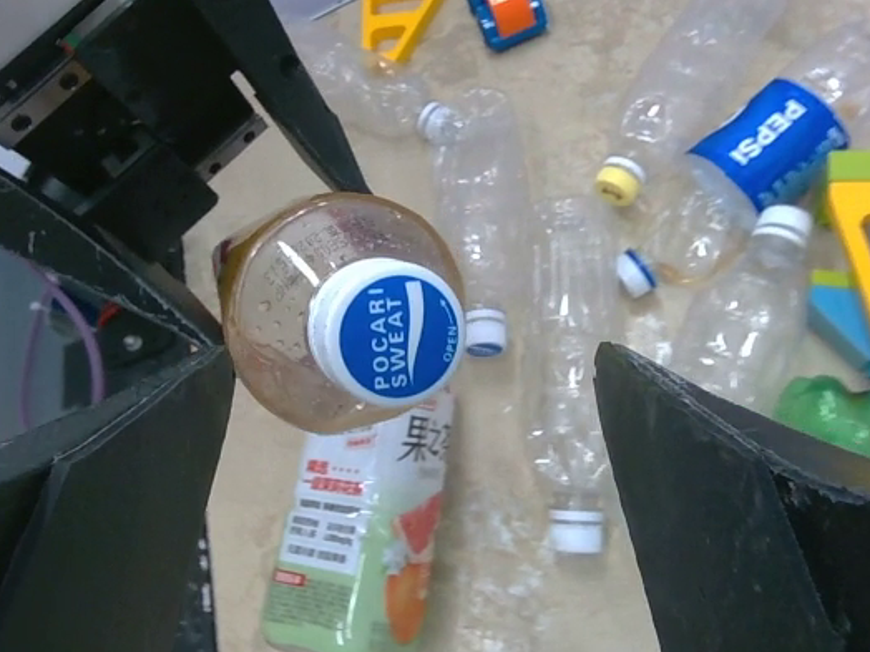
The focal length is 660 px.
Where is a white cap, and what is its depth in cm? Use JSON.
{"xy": [638, 279], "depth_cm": 42.1}
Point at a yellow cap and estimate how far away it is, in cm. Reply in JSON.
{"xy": [620, 184], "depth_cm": 43.8}
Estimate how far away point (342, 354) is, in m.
0.128
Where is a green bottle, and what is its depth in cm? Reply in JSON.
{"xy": [865, 422], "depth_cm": 31.1}
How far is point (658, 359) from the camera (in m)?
0.419
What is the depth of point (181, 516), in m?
0.118
